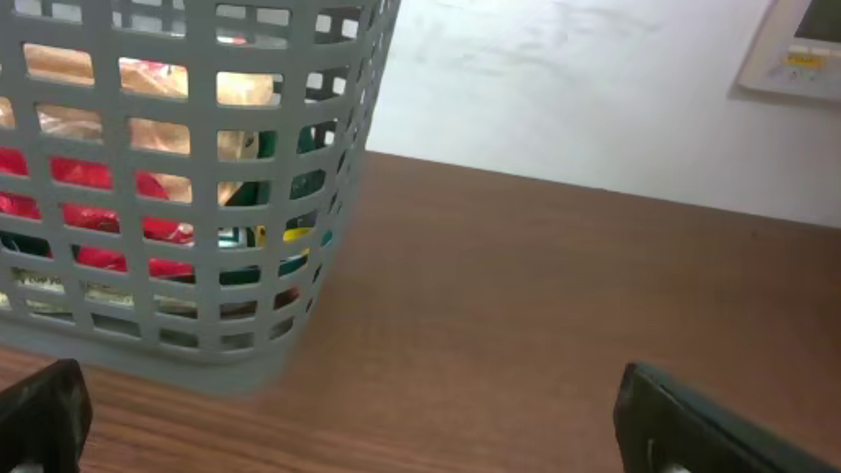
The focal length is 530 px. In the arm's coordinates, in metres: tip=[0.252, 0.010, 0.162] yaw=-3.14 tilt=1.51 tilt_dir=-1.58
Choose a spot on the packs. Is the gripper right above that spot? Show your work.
Packs: at (80, 211)
Where the gripper would land: below the image
Error right in the image: about -0.118 m
Error up in the image: about 0.138 m
Image right, in the arm's axes = (cos(yaw), sin(yaw)) = (cos(-3.14), sin(-3.14)) = (-1.000, -0.002)
Image up, in the arm's axes = (-sin(yaw), cos(yaw)) = (0.002, -1.000)
Move = error right * image right + error up * image up = -0.118 * (-1.000, -0.002) + 0.138 * (0.002, -1.000) = (0.118, -0.138) m
Goal = tip + move = (0.252, 0.010) + (0.118, -0.138) = (0.370, -0.128) m
Length of the move = sqrt(0.118^2 + (-0.138)^2) = 0.182 m
Lined up (within 0.02 m)? 0.182 >= 0.02, so no
